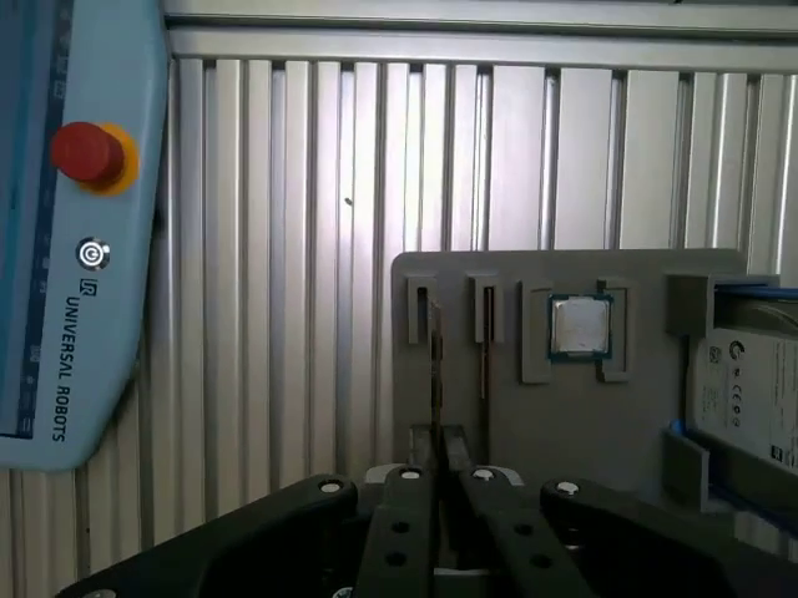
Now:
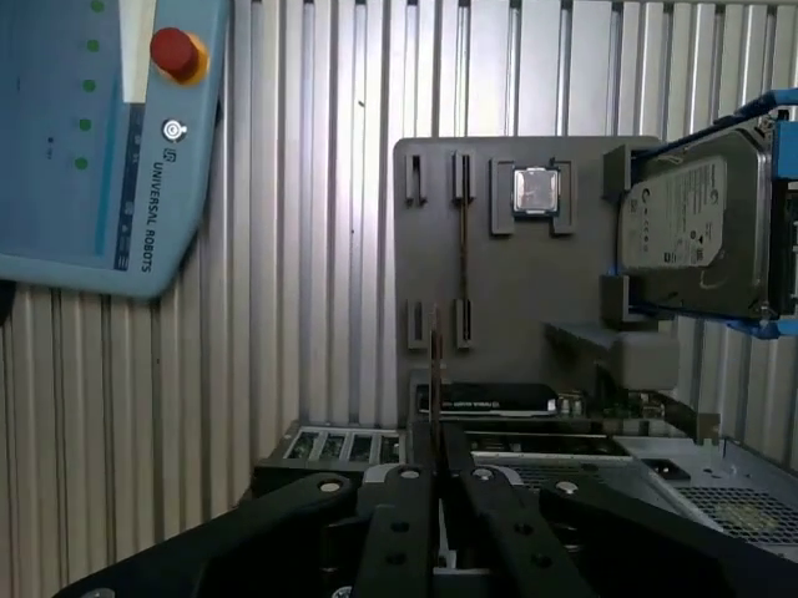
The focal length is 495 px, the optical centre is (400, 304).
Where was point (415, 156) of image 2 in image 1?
[421, 286]
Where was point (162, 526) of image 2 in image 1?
out of view
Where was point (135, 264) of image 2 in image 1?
[43, 432]
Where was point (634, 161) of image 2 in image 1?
[717, 299]
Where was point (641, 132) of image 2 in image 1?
[716, 240]
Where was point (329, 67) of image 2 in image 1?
[306, 156]
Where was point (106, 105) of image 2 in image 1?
[1, 217]
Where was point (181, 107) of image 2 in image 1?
[102, 223]
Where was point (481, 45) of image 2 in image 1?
[508, 127]
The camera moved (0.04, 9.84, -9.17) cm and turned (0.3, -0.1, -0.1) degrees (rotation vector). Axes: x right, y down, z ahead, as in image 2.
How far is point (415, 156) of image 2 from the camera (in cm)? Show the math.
In image 1: (421, 286)
Lens distortion: small
Corrected for the turn = (421, 286) rotated by (-0.3, 0.1, 0.1) degrees = (422, 289)
Parallax in y = 289 - 156 = 133 px
Pixels from centre = 289 - 304 = -15 px
Depth = (focal length · move down - pixels from centre · move ahead) / parallax = (495 · 9.84 - (-15) · (-9.17)) / 133 = (4870.8 - 137.55) / 133 = 4733.25 / 133 = 35.6 cm
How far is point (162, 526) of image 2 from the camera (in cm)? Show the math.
In image 1: out of view, so can't triangulate
Depth by eye ≈ 40.4 cm
